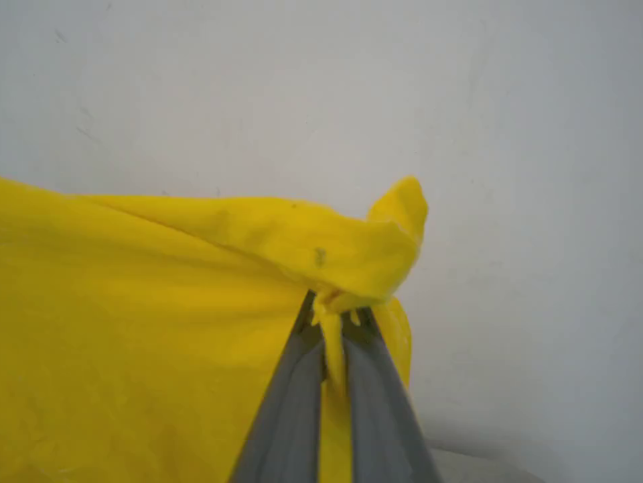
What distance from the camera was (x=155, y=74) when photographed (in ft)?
1.037

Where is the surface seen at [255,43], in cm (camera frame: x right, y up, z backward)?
(-5.7, 17.2, -28.6)

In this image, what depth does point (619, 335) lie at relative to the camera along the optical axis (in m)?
0.359

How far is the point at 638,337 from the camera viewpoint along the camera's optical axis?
356 mm

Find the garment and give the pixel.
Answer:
(112, 302)

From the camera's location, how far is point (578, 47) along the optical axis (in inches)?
9.50

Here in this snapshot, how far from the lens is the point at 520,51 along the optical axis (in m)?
0.250

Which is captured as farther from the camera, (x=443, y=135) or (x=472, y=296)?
(x=472, y=296)

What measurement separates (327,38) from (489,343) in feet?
1.242

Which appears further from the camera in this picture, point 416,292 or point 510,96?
point 416,292

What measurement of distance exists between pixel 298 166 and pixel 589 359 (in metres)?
0.421

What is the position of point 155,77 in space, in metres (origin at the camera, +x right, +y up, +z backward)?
(-0.159, 0.157, -0.318)

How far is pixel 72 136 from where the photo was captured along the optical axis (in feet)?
1.187

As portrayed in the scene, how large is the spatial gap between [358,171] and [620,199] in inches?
9.74

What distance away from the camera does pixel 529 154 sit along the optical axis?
0.284 metres

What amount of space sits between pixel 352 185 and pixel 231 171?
0.415 ft

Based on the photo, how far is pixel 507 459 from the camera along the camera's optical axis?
20.04 inches

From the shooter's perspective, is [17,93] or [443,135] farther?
[17,93]
